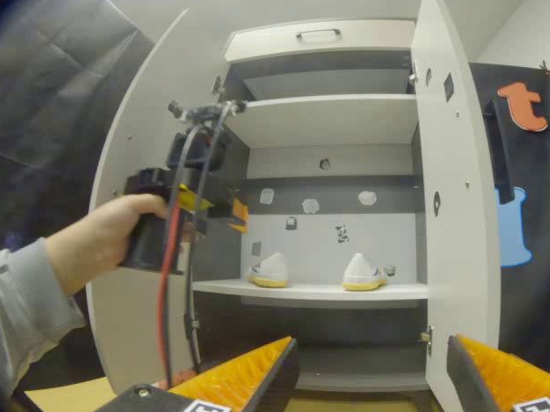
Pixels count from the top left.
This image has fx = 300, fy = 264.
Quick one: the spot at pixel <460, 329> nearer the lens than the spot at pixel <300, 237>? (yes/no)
Yes.
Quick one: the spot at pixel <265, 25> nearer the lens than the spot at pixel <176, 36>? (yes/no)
No.
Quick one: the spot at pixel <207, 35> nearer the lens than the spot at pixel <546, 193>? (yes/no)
Yes.
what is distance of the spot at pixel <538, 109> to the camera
Around 0.759 m.
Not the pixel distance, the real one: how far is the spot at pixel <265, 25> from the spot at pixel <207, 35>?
Around 0.229 m.
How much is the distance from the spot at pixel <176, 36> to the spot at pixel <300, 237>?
Around 0.676 m.
